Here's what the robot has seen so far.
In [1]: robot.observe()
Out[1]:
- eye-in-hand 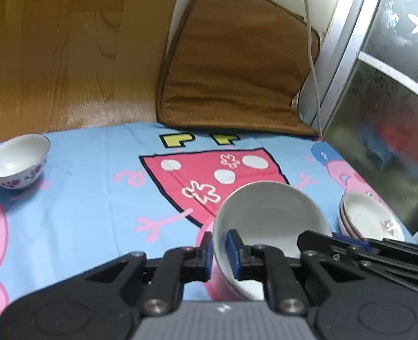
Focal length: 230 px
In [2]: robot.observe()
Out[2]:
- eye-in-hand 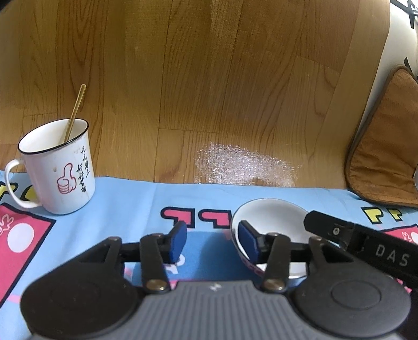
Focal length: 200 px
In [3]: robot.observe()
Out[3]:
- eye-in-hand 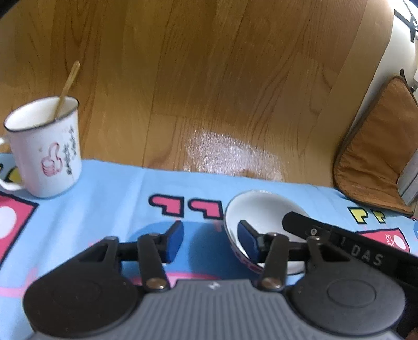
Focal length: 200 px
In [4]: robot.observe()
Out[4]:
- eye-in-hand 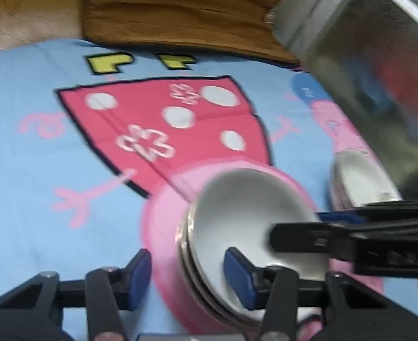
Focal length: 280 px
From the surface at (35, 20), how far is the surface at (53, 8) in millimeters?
29 mm or so.
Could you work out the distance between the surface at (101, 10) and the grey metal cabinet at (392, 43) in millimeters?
The distance is about 512 mm.
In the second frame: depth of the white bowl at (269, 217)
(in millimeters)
Estimated at 188 mm.
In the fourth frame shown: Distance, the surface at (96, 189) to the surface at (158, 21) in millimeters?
Somewhere around 283 mm.
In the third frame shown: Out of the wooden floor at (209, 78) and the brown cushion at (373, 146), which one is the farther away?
The brown cushion is more distant.
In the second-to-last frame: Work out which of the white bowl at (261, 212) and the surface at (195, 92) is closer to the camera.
The white bowl at (261, 212), it seems.
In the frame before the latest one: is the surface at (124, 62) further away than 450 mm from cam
no
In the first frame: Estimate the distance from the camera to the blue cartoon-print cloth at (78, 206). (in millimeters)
Approximately 214 mm.
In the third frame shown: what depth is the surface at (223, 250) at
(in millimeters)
168 mm or so.
